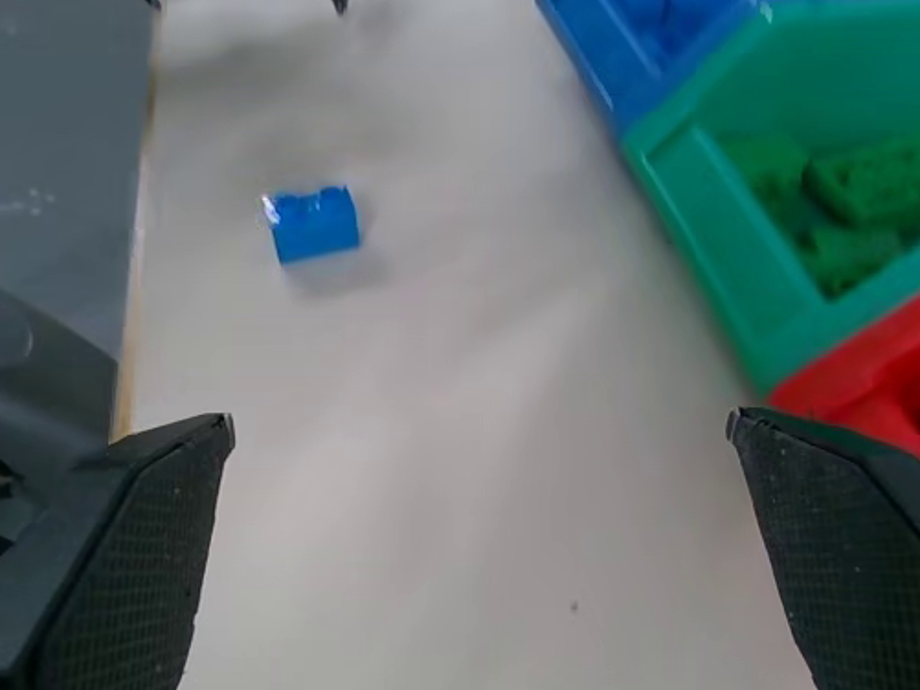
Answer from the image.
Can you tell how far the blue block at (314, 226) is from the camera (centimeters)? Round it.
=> 26 centimeters.
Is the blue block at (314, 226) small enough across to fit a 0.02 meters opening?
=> Nope.
